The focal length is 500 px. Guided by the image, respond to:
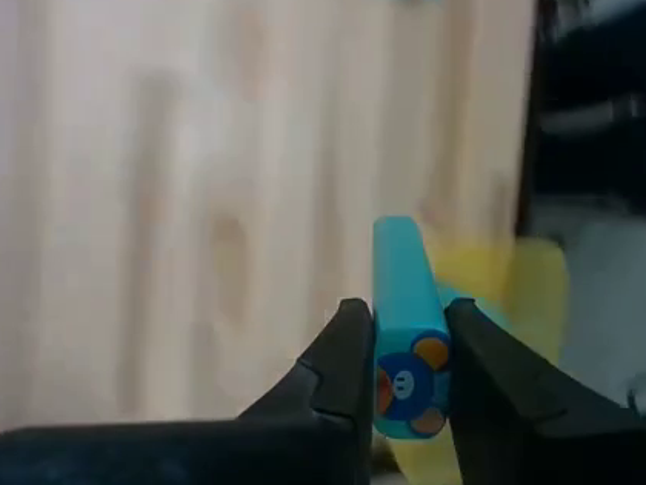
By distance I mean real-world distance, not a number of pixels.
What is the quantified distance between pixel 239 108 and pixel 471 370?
0.319m

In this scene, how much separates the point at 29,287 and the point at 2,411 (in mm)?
82

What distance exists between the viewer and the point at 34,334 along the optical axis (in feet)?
1.111

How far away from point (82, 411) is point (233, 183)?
0.186m

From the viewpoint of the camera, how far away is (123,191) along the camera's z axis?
0.345 m

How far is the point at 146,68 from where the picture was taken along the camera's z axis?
0.340 metres

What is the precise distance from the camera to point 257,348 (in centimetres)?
38.6

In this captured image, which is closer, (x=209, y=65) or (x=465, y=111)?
(x=209, y=65)

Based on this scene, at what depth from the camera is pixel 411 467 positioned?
1.227ft

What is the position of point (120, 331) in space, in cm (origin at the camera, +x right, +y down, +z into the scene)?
(-13.8, 6.1, 35.5)

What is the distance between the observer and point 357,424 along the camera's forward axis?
0.199ft

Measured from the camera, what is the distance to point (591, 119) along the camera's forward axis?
450 millimetres

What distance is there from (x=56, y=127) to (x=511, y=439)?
34.3 centimetres

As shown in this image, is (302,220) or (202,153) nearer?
(202,153)

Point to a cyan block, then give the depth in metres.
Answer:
(406, 322), 0.090 metres

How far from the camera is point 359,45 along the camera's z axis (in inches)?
15.08

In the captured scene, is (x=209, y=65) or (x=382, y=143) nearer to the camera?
(x=209, y=65)

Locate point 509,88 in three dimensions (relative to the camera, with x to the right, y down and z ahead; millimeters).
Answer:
(167, -138, 430)
